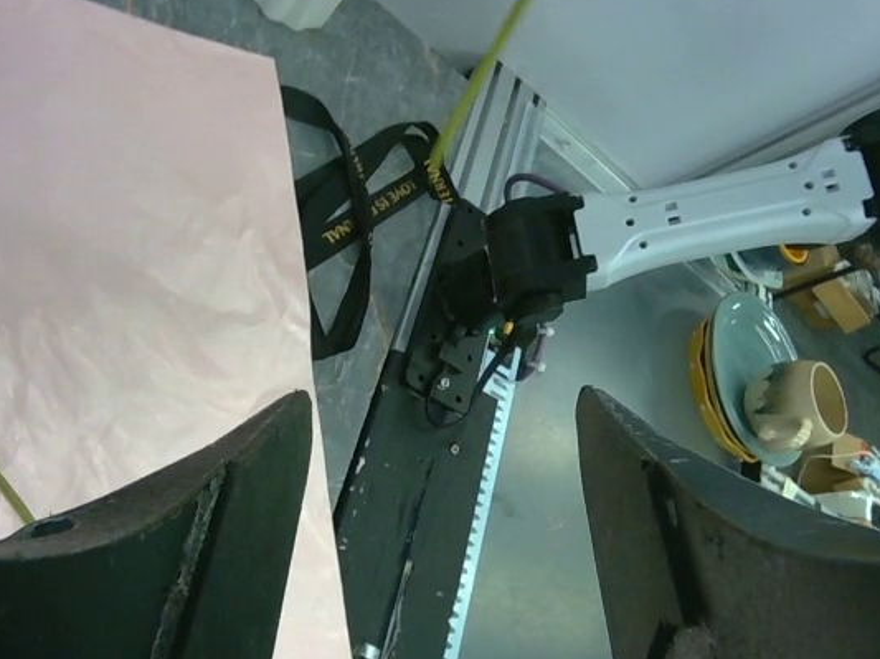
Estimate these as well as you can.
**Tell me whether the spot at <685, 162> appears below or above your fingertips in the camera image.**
above

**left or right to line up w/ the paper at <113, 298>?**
left

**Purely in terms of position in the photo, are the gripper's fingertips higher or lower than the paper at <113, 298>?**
lower

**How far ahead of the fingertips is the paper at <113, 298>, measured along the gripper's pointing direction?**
roughly 0.180 meters

